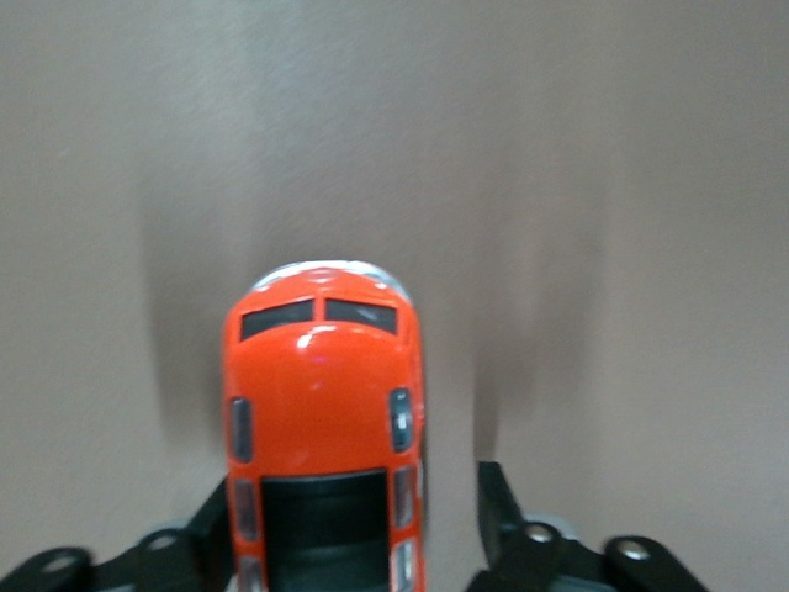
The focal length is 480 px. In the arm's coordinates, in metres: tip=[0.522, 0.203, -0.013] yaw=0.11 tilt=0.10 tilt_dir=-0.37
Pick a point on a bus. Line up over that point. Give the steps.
Bus: pixel (322, 395)
Going straight down, the gripper lands at: (368, 482)
Gap right in the image ≈ -0.010 m
Gap up in the image ≈ 0.048 m
Image right, in the arm's axes = (cos(yaw), sin(yaw)) = (cos(0.11), sin(0.11)) = (0.994, 0.110)
Image up, in the arm's axes = (-sin(yaw), cos(yaw)) = (-0.110, 0.994)
Move = gap right * image right + gap up * image up = -0.010 * (0.994, 0.110) + 0.048 * (-0.110, 0.994) = (-0.015, 0.047) m
New position = tip + move = (0.522, 0.203) + (-0.015, 0.047) = (0.507, 0.250) m
Length of the move = sqrt((-0.015)^2 + 0.047^2) = 0.049 m
Already lined up (within 0.02 m)? 0.049 >= 0.02, so no
